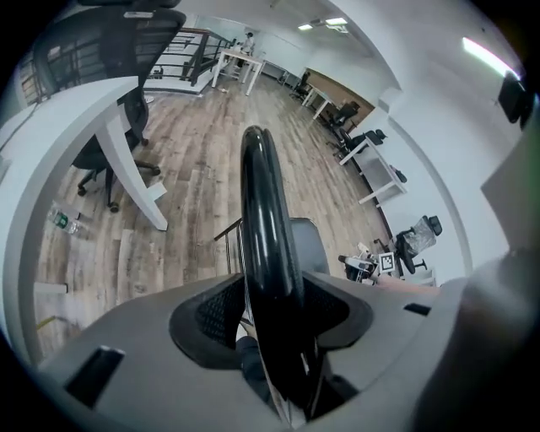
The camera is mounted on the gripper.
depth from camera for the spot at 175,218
0.70 m
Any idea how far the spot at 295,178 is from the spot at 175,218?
1.23 m
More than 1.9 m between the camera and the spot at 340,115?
yes
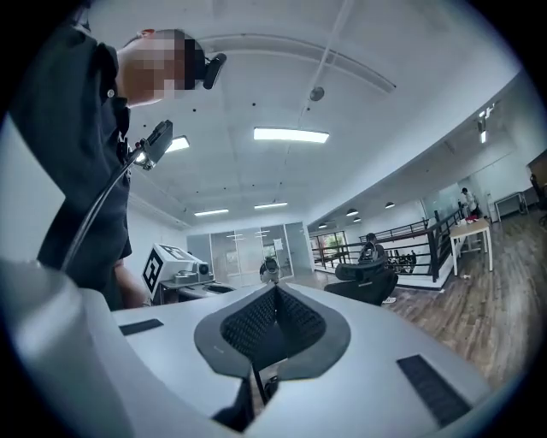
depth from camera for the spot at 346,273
0.75 m
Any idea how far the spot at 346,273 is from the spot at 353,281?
0.08 m
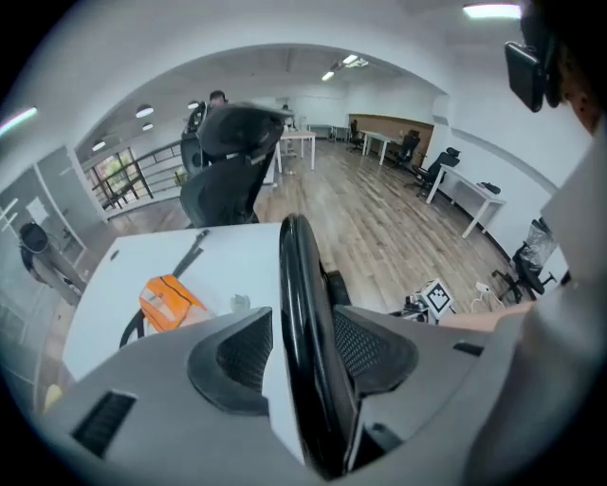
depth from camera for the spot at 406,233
1.49 m
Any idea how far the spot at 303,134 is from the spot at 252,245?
2.83 m
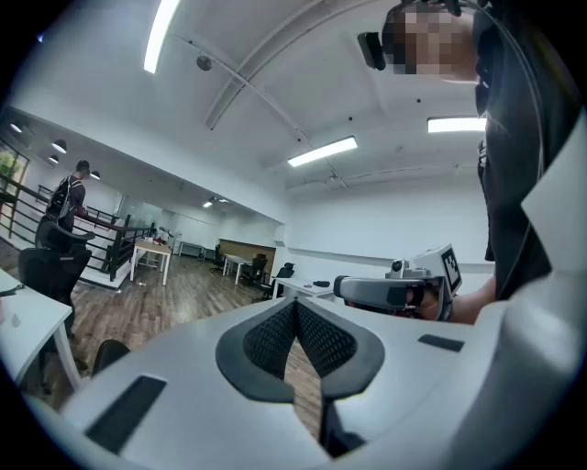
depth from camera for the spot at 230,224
6.37 m
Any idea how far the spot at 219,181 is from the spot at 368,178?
3.26 m
